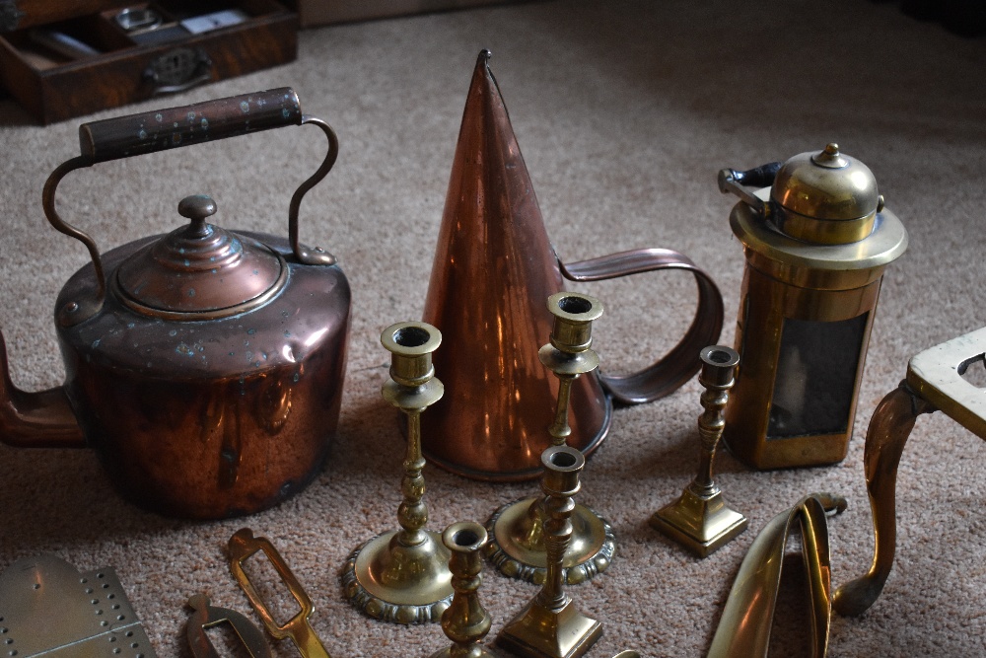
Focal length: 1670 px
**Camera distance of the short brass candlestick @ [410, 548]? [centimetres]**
about 122.6 centimetres

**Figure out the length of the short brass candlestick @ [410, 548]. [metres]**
about 0.219 metres

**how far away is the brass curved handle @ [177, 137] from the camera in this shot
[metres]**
about 1.208 metres

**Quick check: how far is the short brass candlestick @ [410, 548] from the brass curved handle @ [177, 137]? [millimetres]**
about 344 millimetres

